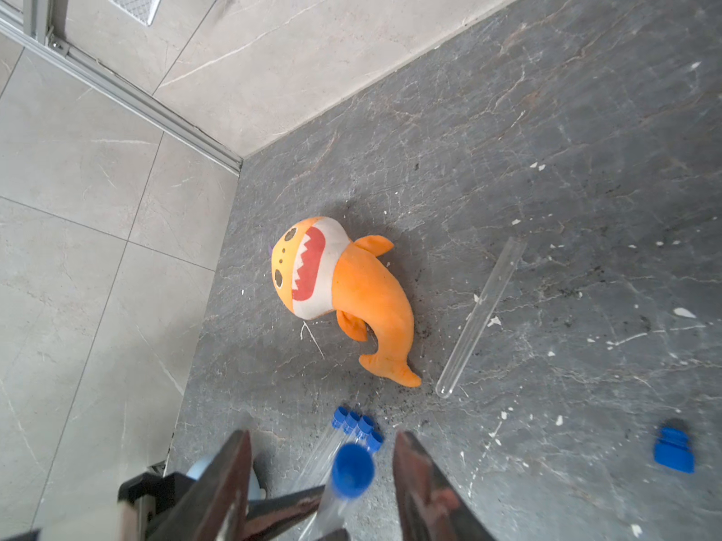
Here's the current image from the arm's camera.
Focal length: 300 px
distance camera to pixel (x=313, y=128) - 57.1 centimetres.
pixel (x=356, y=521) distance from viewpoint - 31.4 centimetres.
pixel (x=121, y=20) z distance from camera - 46.1 centimetres.
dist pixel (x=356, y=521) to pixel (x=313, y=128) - 56.5 centimetres.
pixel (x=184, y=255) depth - 68.0 centimetres.
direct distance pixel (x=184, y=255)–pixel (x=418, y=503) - 75.1 centimetres.
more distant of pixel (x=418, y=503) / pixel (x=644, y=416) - Pixel (x=644, y=416).
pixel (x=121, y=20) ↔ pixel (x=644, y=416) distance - 79.3 centimetres.
